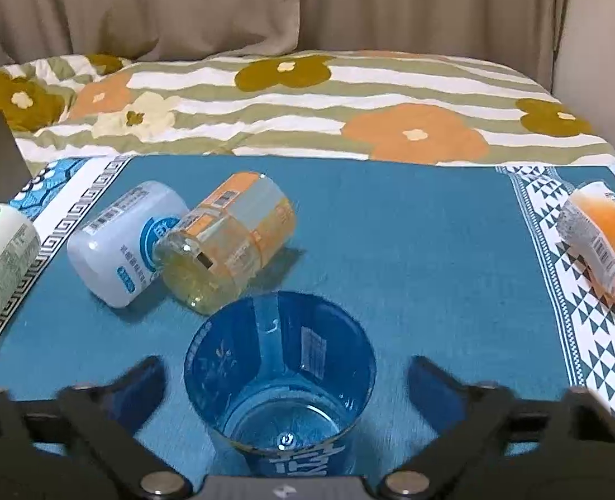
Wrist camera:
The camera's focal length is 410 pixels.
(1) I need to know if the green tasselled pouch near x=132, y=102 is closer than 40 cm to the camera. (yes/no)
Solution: This photo doesn't show any green tasselled pouch.
(2) i need the depth for the point at x=291, y=131
Tell me briefly.
Solution: The point at x=291, y=131 is at a depth of 84.0 cm.
(3) Guess how far the point at x=124, y=225 is from the lens. Tell me briefly.
Solution: The point at x=124, y=225 is at a depth of 24.5 cm.
(4) Locate a blue cup with one point.
Solution: x=280, y=384
